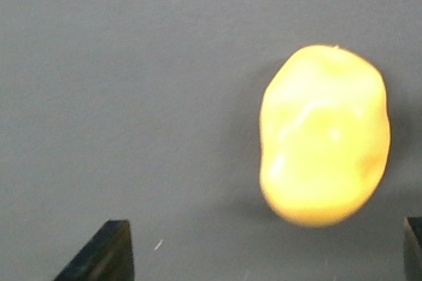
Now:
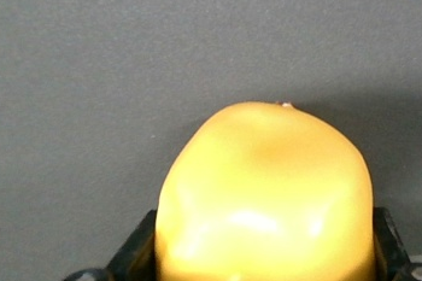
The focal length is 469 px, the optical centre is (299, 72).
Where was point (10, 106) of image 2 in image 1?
[160, 44]
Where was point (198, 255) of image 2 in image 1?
[289, 118]
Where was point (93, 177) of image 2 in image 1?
[210, 90]
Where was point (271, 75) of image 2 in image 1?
[322, 31]
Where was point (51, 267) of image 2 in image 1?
[180, 145]
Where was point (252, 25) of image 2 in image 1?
[311, 0]
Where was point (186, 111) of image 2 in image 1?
[269, 51]
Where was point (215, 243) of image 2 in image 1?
[299, 112]
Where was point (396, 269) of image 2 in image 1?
on the gripper
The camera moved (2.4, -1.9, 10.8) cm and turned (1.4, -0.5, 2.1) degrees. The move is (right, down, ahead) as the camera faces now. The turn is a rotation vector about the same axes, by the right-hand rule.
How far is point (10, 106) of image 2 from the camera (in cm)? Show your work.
Same point in image 1: (160, 44)
Lens distortion: small
Corrected for the turn = (160, 44) rotated by (-1.4, 0.5, -2.1) degrees = (164, 61)
Disparity in x = 164 - 10 = 154 px
Pixels from centre = 164 - 299 = -135 px
Depth = (focal length * move right - pixels from centre * move ahead) / disparity = (469 * 2.4 - (-135) * 10.8) / 154 = (1125.6 - (-1458)) / 154 = 2583.6 / 154 = 16.8 cm
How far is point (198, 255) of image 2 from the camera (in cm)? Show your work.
Same point in image 1: (289, 118)
Lens distortion: small
Corrected for the turn = (289, 118) rotated by (-1.4, 0.5, -2.1) degrees = (295, 130)
Disparity in y = 130 - 255 = -125 px
Pixels from centre = 130 - 72 = 58 px
Depth = (focal length * move down - pixels from centre * move ahead) / disparity = (469 * (-1.9) - 58 * 10.8) / (-125) = (-891.1 - 626.4) / (-125) = -1517.5 / (-125) = 12.1 cm
